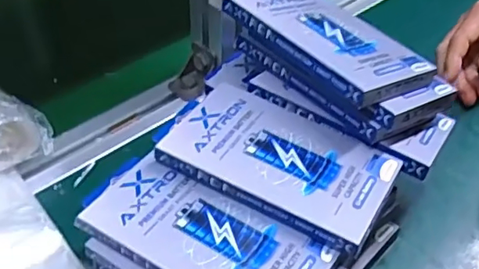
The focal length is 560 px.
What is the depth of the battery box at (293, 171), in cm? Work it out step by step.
Edges: (183, 116), (380, 210)
Physical size ≈ 13.5 cm
Size in the image = √((380 − 183)² + (210 − 116)²) = 218 px
Depth = focal length × physical size / size in the image = 560 × 13.5 / 218 = 34.7 cm
